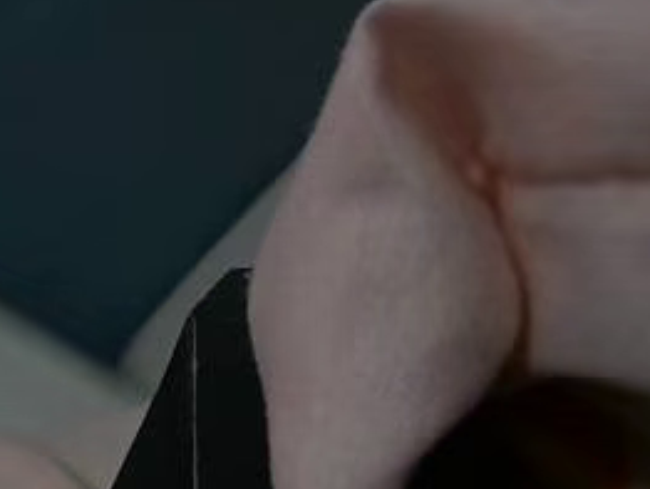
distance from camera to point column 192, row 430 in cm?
7.3 centimeters
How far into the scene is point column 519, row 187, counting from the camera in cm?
6.9 centimeters
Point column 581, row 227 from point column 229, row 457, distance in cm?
2.8 centimeters
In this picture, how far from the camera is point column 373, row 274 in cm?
6.5 centimeters
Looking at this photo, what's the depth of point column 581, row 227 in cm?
6.8 centimeters
